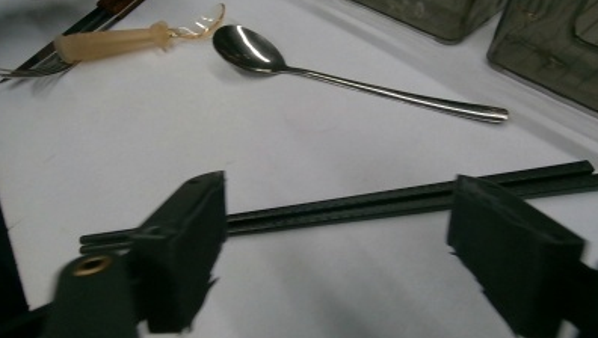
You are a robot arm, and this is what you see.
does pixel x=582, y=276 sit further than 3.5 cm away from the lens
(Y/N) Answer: Y
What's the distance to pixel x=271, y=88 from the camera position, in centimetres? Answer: Approximately 20.6 cm
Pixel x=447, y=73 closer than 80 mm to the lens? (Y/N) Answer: N
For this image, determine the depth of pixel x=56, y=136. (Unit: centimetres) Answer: Approximately 20.9 cm
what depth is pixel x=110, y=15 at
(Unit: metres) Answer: Approximately 0.283 m
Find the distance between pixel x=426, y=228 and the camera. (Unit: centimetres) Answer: Approximately 14.0 cm
